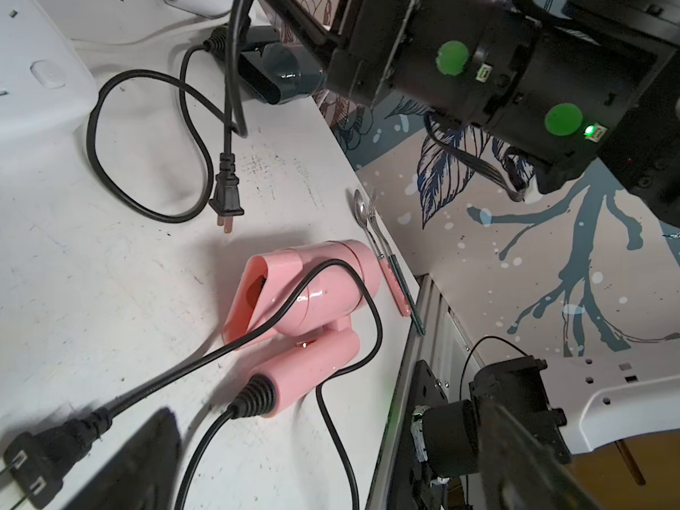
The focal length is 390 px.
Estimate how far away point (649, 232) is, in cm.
54.9
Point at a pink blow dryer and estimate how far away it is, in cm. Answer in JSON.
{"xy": [315, 321], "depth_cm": 30.2}
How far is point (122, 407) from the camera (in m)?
0.204
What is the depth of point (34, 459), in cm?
15.6
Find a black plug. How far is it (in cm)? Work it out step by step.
Position in the image: (40, 457)
Edge pixels: (17, 435), (66, 474)
Size in the image = √((66 - 17)² + (474 - 435)²) = 63 px
Actual size ≈ 2.6 cm
Distance = focal length · actual size / size in the image = 390 · 2.6 / 63 = 16.1 cm
